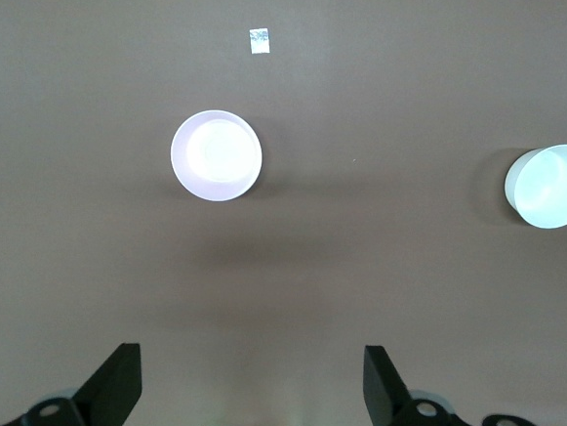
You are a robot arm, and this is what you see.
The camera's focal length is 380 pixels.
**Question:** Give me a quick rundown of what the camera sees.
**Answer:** It's a view onto a plain, mostly empty surface with two round, pale containers, one left of centre and one cut off at the right edge. A small rectangular tag or sticker sits near the top. Two gripper fingers poke in at the bottom.

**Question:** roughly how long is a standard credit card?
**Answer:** About 8.6 cm along its long side.

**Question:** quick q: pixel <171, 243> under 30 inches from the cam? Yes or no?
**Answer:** yes

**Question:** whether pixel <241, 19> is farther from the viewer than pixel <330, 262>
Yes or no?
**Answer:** no

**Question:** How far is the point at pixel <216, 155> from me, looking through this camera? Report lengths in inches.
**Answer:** 21.0 inches

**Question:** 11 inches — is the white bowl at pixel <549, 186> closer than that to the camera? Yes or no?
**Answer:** no

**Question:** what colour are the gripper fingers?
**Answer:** They're black.

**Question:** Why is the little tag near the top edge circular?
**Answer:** It isn't circular, it's roughly rectangular.

